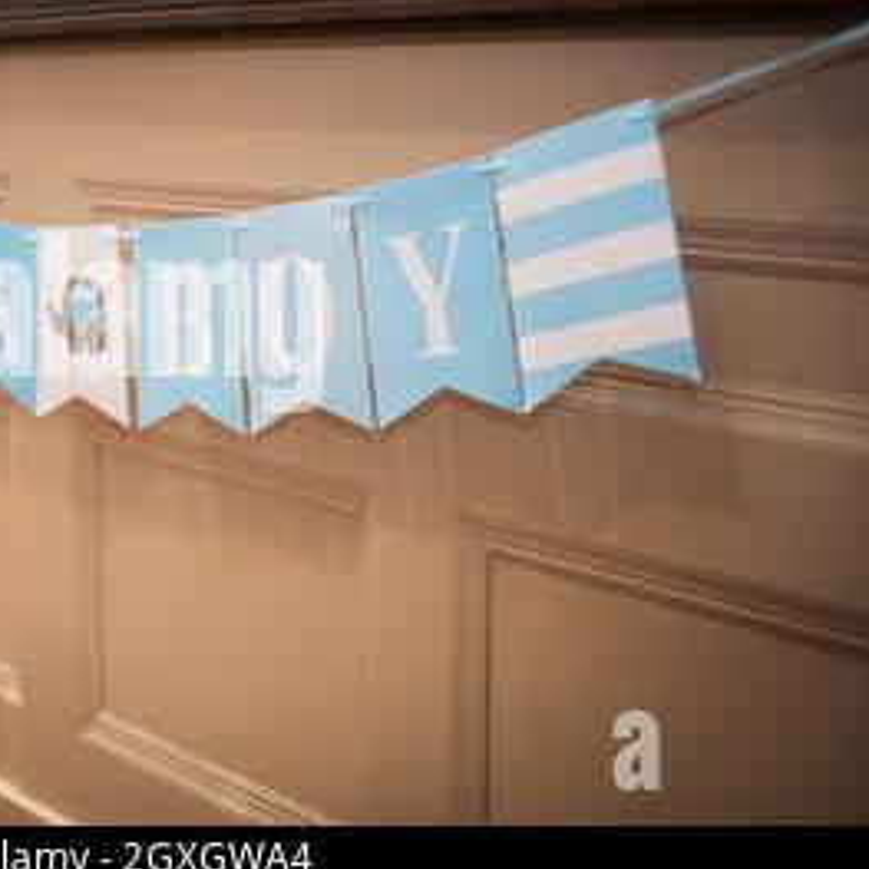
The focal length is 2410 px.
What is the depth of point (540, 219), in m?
2.01
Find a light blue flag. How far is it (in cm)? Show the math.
Pixel: (593, 252)
Endpoints: (583, 120), (599, 358)
Apparent size = √((599 − 583)² + (358 − 120)²) = 239 px
Real size ≈ 19.5 cm
Depth = focal length × real size ÷ apparent size = 2410 × 19.5 ÷ 239 = 196.6 cm
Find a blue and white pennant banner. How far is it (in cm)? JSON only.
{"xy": [239, 282], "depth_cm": 225.4}
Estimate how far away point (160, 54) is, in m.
2.40
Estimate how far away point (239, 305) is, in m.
2.27
